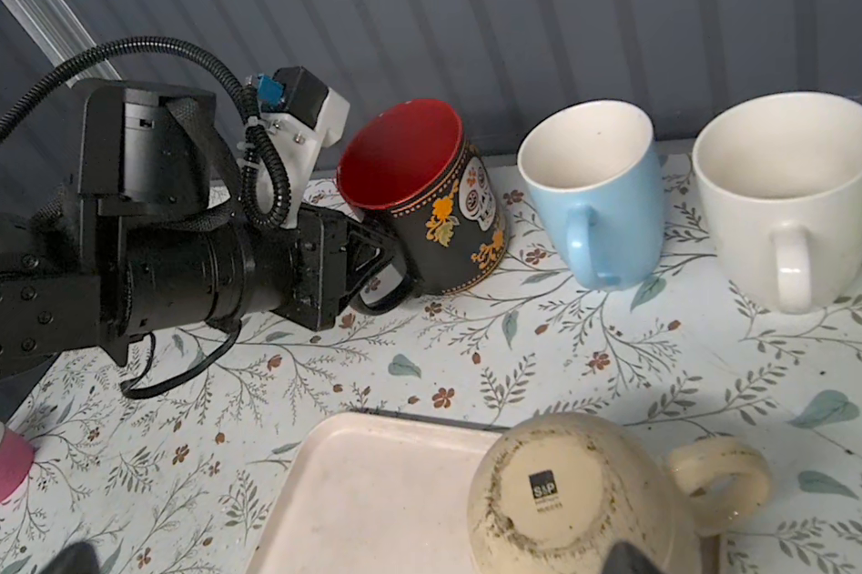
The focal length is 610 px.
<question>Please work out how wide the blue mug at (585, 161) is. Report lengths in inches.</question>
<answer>3.0</answer>
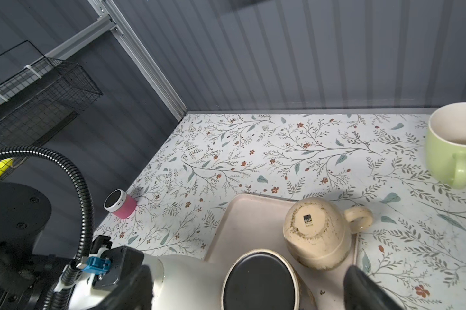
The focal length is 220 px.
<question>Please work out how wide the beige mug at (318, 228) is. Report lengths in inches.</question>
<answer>3.8</answer>
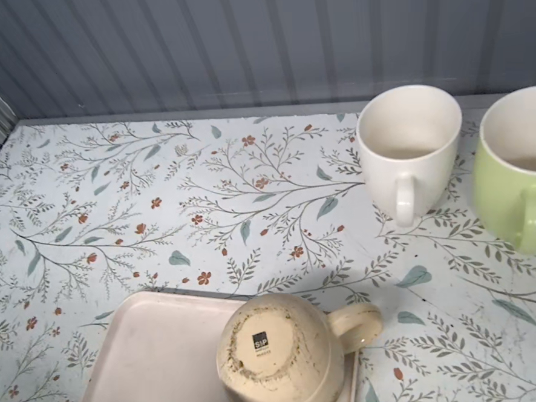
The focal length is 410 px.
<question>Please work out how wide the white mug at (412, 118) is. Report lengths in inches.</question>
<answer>3.2</answer>
